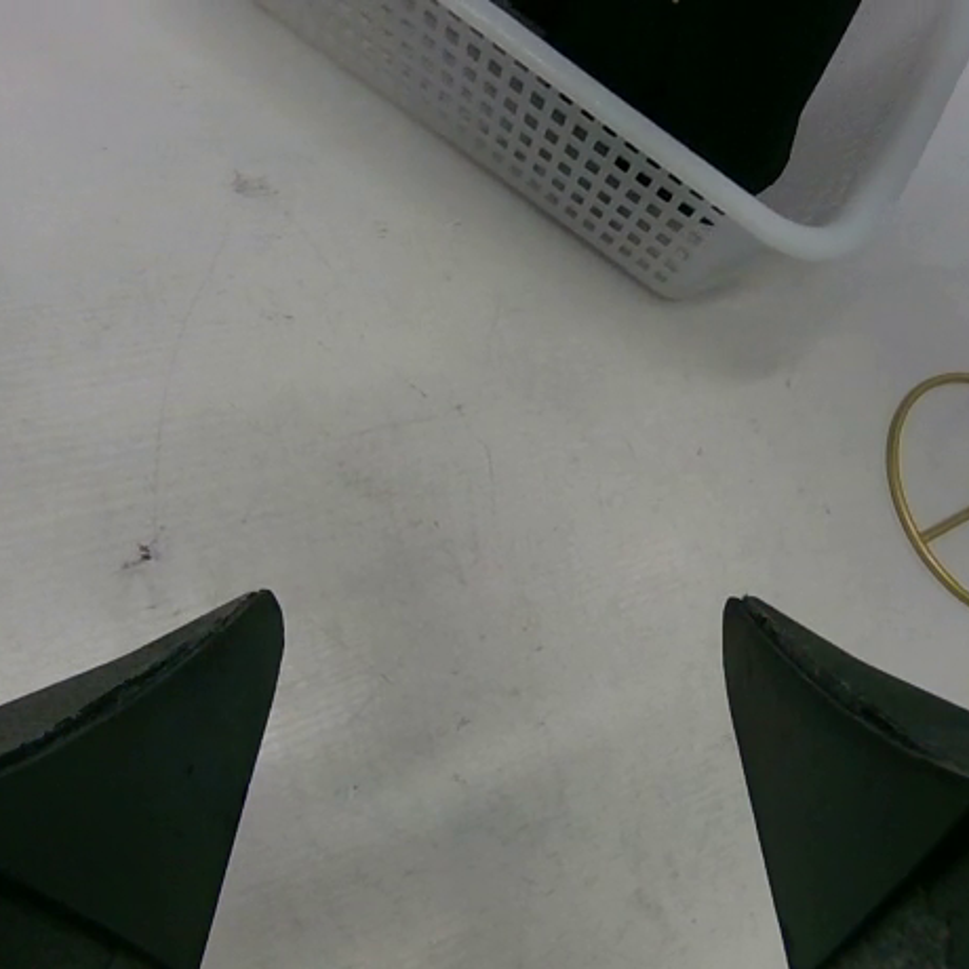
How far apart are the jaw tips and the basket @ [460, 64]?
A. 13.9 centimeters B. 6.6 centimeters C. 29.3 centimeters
C.
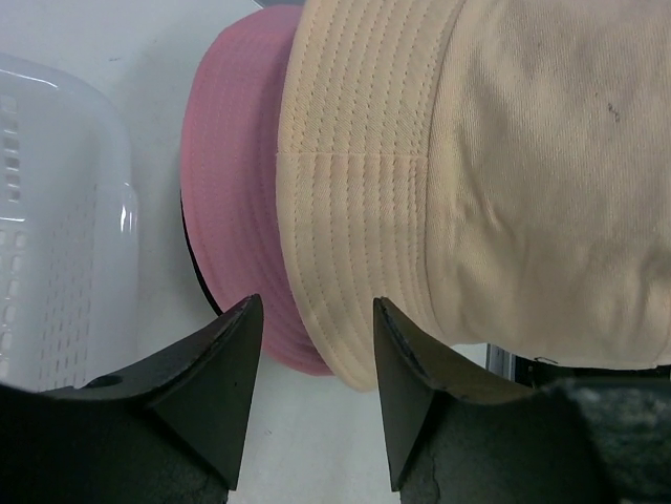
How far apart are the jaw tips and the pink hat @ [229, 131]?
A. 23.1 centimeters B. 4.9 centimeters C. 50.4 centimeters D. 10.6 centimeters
D.
